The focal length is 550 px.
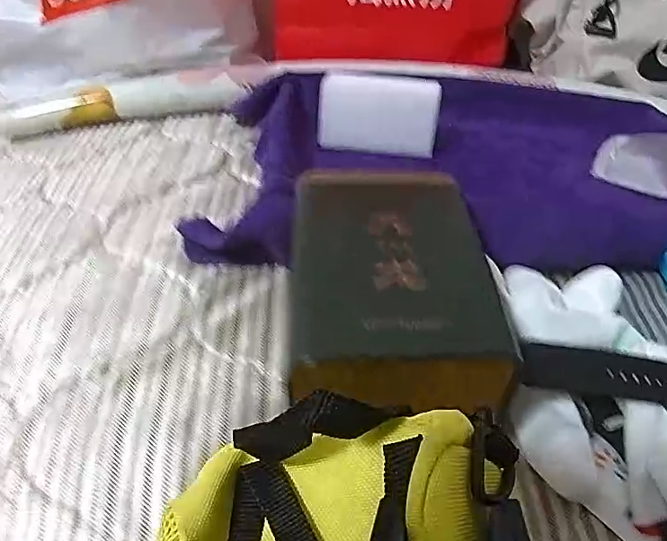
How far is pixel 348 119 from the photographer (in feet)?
1.24

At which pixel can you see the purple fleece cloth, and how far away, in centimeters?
(511, 174), 37.8 centimeters

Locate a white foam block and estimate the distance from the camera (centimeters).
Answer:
(377, 113), 37.2 centimeters

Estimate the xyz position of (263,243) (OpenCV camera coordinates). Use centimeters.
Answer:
(-3.6, -1.4, 28.8)

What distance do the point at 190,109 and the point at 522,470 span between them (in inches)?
15.26

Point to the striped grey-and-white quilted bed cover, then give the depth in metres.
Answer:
(7, 399), 0.236 metres

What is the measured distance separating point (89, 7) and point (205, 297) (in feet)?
0.97

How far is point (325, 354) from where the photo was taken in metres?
0.17

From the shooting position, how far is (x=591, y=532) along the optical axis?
0.591ft

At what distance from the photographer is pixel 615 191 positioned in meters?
0.37

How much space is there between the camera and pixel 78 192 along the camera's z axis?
1.230ft

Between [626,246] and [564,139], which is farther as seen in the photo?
[564,139]

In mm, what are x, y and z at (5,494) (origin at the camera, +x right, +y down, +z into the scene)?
(-148, 86, 196)

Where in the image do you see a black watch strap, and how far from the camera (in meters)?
[627, 374], 0.203 meters

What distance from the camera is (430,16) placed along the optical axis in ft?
1.60

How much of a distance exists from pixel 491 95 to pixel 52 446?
408mm

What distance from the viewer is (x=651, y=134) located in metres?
0.41

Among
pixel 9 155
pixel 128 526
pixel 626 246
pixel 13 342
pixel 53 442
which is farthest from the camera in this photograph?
pixel 9 155

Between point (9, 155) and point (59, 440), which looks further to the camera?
point (9, 155)

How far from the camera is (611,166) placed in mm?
388

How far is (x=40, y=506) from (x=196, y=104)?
0.34m
